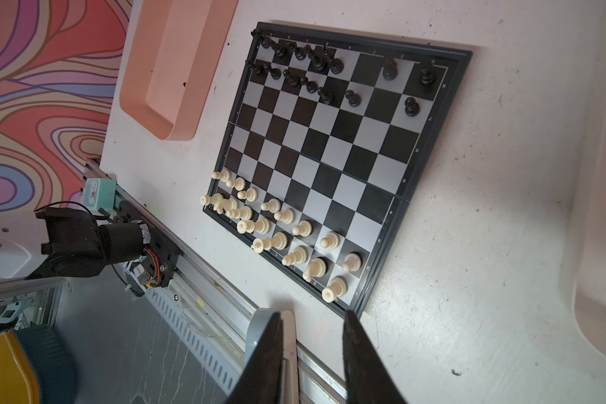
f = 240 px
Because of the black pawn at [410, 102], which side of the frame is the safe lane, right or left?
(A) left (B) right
A

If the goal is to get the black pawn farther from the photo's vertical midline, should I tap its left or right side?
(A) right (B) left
B

